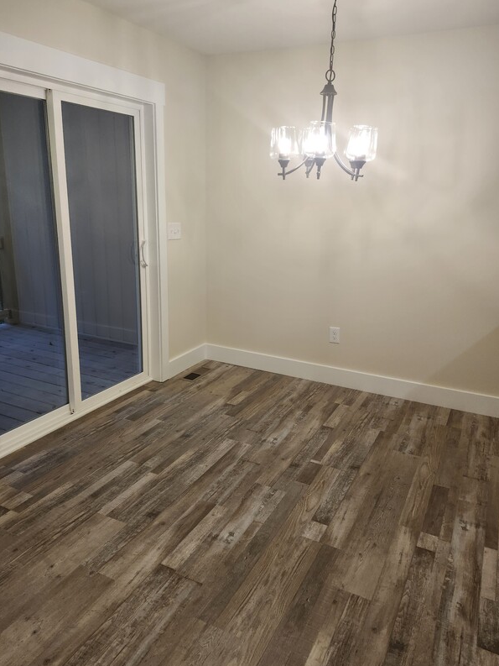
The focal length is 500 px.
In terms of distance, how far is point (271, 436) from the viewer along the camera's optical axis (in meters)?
3.16

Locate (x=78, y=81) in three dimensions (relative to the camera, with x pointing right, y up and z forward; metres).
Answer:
(-0.98, 1.45, 2.81)

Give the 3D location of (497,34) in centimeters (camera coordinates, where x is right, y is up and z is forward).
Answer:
(150, 180, 298)

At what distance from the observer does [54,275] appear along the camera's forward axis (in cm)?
301

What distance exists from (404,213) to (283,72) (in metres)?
1.37

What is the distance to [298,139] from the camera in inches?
102

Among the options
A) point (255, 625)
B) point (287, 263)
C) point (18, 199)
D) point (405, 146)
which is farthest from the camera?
point (287, 263)

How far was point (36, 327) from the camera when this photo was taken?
2980 millimetres

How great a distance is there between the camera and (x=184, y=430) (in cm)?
321

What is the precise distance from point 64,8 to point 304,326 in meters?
2.63

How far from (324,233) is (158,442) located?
1.95 metres

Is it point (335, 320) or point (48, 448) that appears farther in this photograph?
point (335, 320)

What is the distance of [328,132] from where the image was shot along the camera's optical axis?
2359 mm

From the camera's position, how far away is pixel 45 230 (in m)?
2.91

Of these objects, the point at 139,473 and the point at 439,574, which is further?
the point at 139,473

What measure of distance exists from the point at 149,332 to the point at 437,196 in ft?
7.53

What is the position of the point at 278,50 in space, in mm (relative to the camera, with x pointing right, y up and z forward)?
(209, 2064, 3593)

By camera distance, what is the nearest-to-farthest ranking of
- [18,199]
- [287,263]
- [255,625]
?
[255,625] → [18,199] → [287,263]

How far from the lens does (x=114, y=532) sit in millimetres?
2259

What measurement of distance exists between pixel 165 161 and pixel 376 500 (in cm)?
268

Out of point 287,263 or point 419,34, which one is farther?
point 287,263

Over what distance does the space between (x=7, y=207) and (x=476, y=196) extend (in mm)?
2849

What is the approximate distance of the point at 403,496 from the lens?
2573mm
